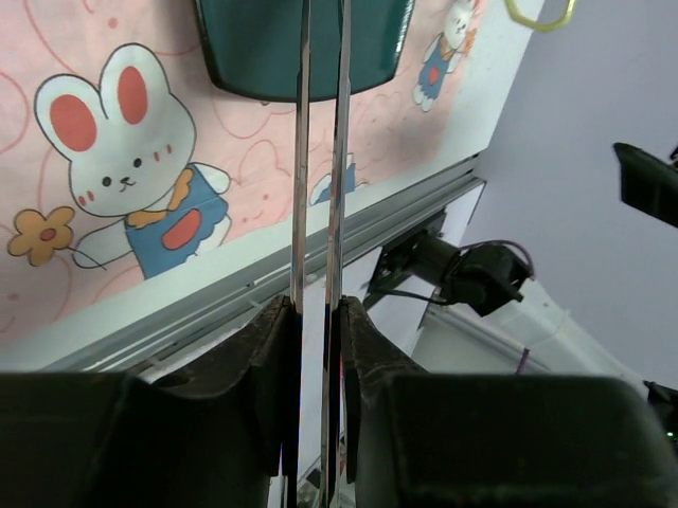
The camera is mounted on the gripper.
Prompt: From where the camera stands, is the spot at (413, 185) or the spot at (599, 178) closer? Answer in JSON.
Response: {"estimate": "spot at (413, 185)"}

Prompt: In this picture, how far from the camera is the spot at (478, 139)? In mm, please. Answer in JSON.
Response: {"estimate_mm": 637}

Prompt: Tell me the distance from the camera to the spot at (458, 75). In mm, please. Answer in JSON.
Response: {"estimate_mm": 452}

